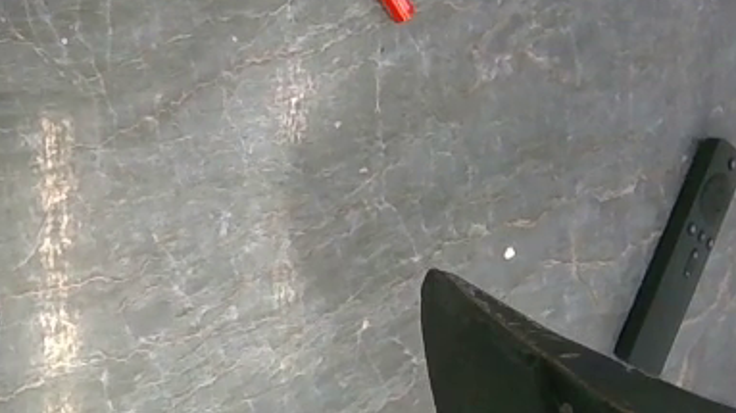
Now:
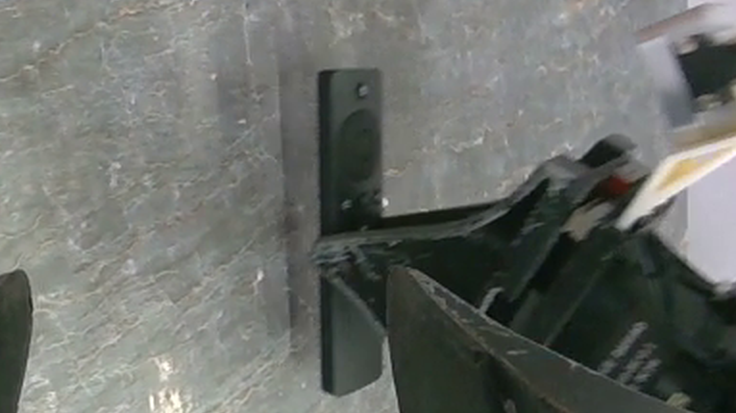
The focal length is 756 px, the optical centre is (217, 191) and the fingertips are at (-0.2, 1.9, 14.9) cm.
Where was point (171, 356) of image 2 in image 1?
[265, 399]
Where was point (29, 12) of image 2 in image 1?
[154, 63]
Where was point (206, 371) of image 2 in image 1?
out of view
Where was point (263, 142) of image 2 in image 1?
[383, 191]
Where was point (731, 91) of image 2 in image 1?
out of view
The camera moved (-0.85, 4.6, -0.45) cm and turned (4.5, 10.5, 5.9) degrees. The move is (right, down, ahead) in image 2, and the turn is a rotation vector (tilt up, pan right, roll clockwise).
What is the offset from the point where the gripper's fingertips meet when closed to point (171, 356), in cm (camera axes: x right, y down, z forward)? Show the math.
Match in image 1: (265, 399)
Lens distortion: small
With the camera's turn undone = (265, 399) rotated by (-4.5, -10.5, -5.9) degrees = (151, 466)
Parallax in y = 466 − 356 = 110 px
Pixels from centre = 466 − 191 = 275 px
Depth = (focal length × move down − pixels from centre × move ahead) ÷ parallax = (756 × 4.6 − 275 × (-0.45)) ÷ 110 = (3477.6 − (-123.75)) ÷ 110 = 3601.35 ÷ 110 = 32.7 cm
Right of the camera = (x − centre x) × depth ÷ focal length = (171 − 217) × 32.7 ÷ 756 = -2.0 cm
Down from the camera = (y − centre y) × depth ÷ focal length = (356 − 191) × 32.7 ÷ 756 = 7.1 cm
Offset = (right, down, depth) − fingertips = (-2.0, 7.1, 32.7) − (-0.2, 1.9, 14.9) = (-1.8, 5.2, 17.8) cm
Between the fingers? no
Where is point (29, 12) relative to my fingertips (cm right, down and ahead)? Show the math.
Match in image 1: (154, 63)
Lens distortion: small
With the camera's turn undone = (154, 63) rotated by (-4.5, -10.5, -5.9) degrees = (2, 135)
Parallax in y = 135 − 12 = 123 px
Pixels from centre = 135 − 191 = -56 px
Depth = (focal length × move down − pixels from centre × move ahead) ÷ parallax = (756 × 4.6 − (-56) × (-0.45)) ÷ 123 = (3477.6 − 25.2) ÷ 123 = 3452.4 ÷ 123 = 28.1 cm
Right of the camera = (x − centre x) × depth ÷ focal length = (29 − 217) × 28.1 ÷ 756 = -7.0 cm
Down from the camera = (y − centre y) × depth ÷ focal length = (12 − 191) × 28.1 ÷ 756 = -6.7 cm
Offset = (right, down, depth) − fingertips = (-7.0, -6.7, 28.1) − (-0.2, 1.9, 14.9) = (-6.8, -8.6, 13.2) cm
Between the fingers? no
